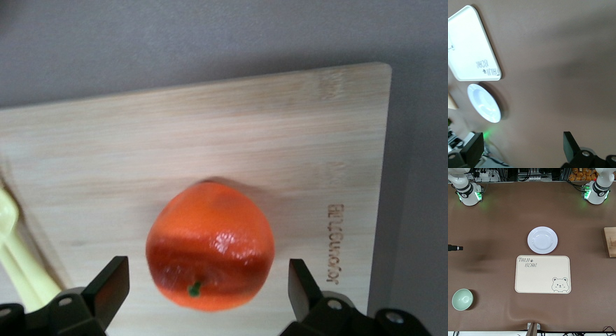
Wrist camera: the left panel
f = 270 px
Find the true width of the orange at x=210, y=245.
7.0cm

